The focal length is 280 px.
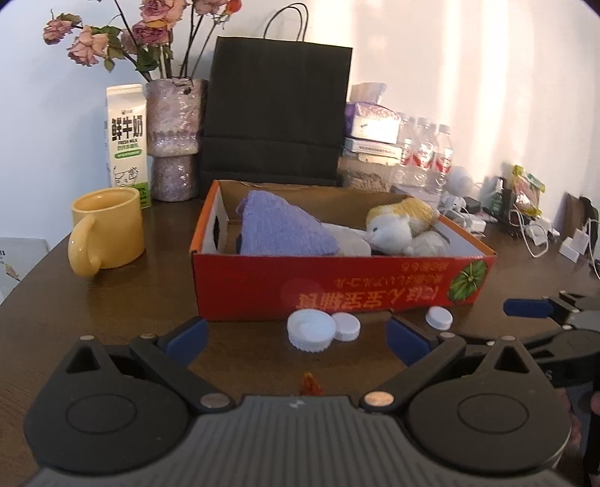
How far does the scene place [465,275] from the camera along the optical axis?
0.893 feet

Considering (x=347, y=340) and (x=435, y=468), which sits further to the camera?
(x=347, y=340)

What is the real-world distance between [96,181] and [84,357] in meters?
0.684

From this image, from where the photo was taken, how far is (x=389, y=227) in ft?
1.095

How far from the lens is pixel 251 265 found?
215 mm

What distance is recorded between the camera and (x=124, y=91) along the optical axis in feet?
1.191

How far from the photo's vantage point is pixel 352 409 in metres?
0.055

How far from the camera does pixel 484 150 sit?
65.0 cm

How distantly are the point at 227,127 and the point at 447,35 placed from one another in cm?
61.8

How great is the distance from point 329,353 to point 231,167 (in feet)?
1.292

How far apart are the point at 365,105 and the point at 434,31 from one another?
0.373m

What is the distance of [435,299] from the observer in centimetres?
28.0

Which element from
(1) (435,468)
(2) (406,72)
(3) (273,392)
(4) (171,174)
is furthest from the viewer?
(2) (406,72)

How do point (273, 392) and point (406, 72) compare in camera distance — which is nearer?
point (273, 392)

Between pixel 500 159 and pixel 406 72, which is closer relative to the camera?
pixel 406 72

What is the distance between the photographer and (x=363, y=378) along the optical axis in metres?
0.202

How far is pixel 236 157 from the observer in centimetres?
48.9

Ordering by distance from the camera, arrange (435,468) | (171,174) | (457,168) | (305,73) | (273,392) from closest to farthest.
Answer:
(435,468), (273,392), (305,73), (171,174), (457,168)

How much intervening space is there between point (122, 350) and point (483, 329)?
33.5 cm

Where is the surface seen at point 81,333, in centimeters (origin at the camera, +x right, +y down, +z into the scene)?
(-19.9, 7.7, 19.2)

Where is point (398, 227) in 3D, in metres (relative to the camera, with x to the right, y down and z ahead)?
(0.126, -0.028, 0.333)

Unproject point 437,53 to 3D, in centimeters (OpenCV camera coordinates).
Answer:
(35.6, -50.0, 51.2)

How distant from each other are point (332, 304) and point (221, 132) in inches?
14.95
